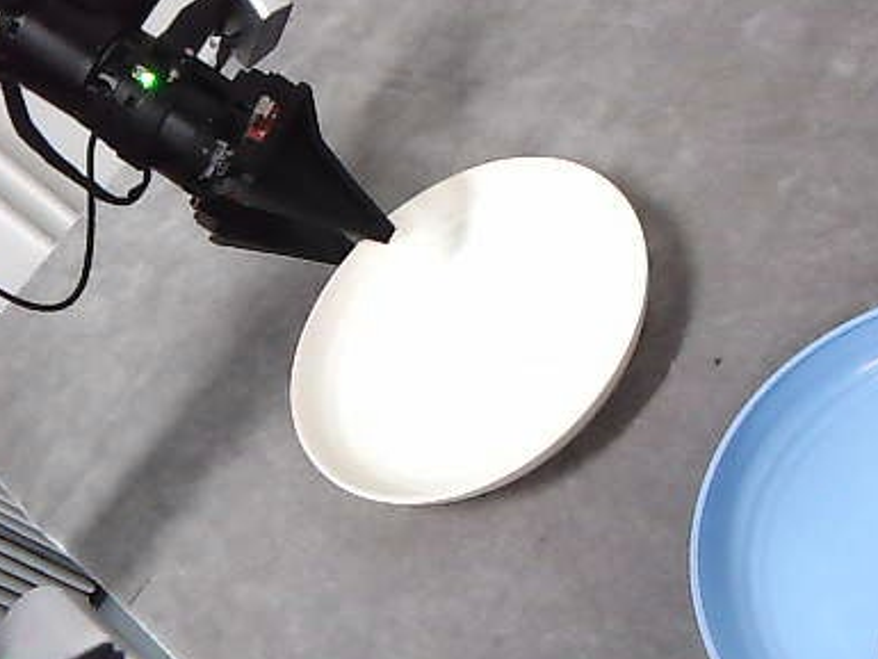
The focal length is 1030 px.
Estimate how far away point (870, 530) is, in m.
0.370
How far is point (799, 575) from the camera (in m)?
0.374
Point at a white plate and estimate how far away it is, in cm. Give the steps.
Pixel: (468, 338)
Edges: (329, 476), (616, 189)
Size in the image = sqrt((616 - 329)^2 + (476 - 189)^2) = 406 px
True size ≈ 19.5 cm
Distance = focal length * true size / size in the image = 1030 * 19.5 / 406 = 49.5 cm
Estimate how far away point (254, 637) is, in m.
0.501
